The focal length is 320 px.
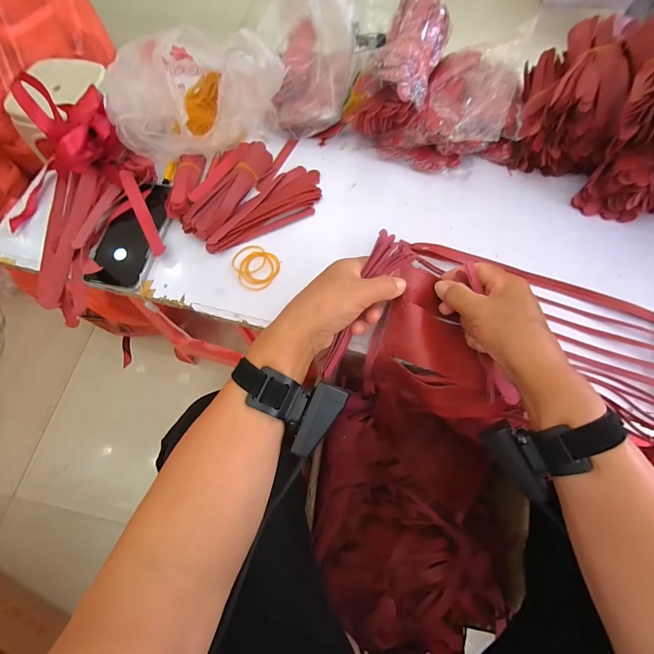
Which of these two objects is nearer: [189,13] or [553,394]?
[553,394]

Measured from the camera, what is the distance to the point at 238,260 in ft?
1.358

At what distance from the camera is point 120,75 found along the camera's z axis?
1.343ft

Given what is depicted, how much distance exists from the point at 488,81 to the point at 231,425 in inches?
21.64

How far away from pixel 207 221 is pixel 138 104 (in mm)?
192

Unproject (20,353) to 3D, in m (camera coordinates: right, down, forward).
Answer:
(-0.862, 0.074, 0.904)

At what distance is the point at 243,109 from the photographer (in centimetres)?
45.8

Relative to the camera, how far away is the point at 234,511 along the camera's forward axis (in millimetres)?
249

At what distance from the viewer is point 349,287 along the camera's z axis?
29.6 cm

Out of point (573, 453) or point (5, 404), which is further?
point (5, 404)

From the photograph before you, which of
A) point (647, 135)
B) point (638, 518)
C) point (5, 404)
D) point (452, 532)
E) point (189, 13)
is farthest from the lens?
point (189, 13)

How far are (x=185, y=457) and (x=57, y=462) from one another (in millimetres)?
761

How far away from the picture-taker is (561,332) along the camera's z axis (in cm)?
37.9

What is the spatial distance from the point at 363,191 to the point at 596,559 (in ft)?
1.463

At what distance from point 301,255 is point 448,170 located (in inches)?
9.41

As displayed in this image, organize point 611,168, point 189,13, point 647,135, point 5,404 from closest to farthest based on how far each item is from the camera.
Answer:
1. point 647,135
2. point 611,168
3. point 5,404
4. point 189,13

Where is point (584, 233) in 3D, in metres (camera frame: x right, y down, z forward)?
(0.340, -0.124, 0.424)

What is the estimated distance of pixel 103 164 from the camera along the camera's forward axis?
0.442 m

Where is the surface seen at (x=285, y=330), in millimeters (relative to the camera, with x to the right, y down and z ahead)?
(-37, 3, 282)

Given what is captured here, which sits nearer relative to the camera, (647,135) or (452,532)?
(647,135)

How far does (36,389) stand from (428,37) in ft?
3.912

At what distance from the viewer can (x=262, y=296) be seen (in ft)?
1.302

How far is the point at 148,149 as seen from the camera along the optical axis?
1.475 ft
